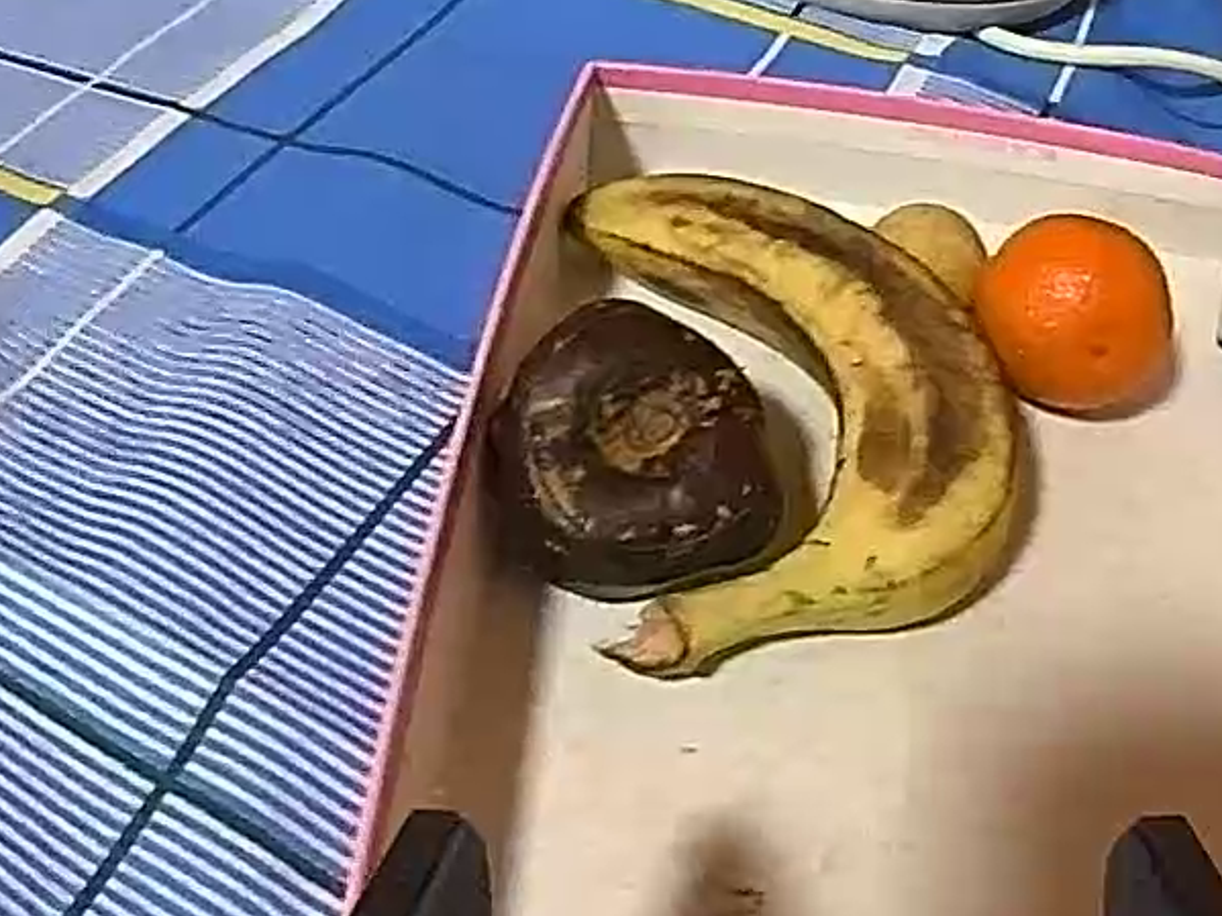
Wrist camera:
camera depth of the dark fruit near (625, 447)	8 inches.
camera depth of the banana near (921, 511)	8 inches.
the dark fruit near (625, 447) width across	2 inches.
